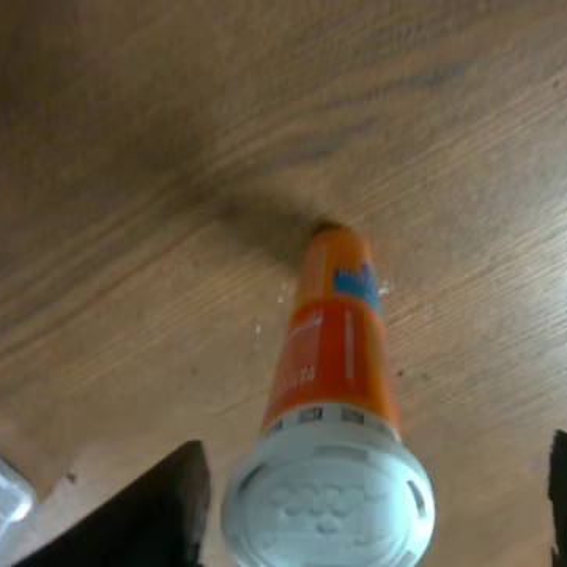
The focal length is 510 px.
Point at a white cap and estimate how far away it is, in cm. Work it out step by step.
Position in the image: (329, 495)
Edge pixels: (226, 494), (432, 494)
Span in pixels = 432 - 226 = 206 px
Actual span ≈ 3.3 cm
Depth = focal length · actual span / span in pixels = 510 · 3.3 / 206 = 8.2 cm
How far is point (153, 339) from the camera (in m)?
0.219
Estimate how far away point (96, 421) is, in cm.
23.2
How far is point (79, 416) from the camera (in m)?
0.231
